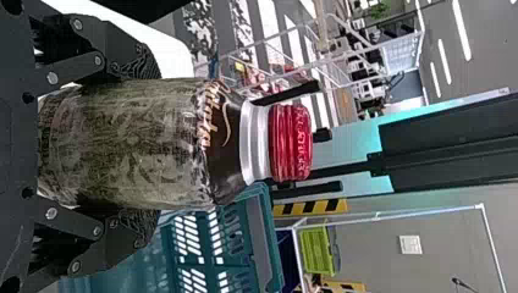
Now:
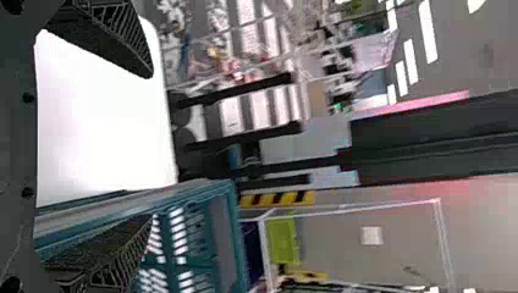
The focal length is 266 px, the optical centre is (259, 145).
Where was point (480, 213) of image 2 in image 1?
out of view
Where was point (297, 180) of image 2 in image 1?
[328, 187]
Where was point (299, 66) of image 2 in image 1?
[326, 74]
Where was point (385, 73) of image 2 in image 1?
[418, 76]
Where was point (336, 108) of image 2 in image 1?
[366, 113]
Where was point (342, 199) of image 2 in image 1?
[376, 207]
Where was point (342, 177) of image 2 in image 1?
[375, 183]
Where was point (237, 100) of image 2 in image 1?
[264, 111]
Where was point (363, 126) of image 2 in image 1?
[394, 129]
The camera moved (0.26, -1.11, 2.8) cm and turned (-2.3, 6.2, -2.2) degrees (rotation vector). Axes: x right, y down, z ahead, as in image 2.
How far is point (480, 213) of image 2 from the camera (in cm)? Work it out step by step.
Same point in image 1: out of view, so can't triangulate
Depth by eye ≈ 164.9 cm
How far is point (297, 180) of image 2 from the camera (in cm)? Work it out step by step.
Same point in image 1: (328, 187)
Lens distortion: small
Without the rotation = (328, 187) rotated by (2.3, -6.2, 2.2) degrees = (296, 177)
Parallax in y = 177 - 180 = -3 px, too small to triangulate
Depth by eye ≈ 158.7 cm
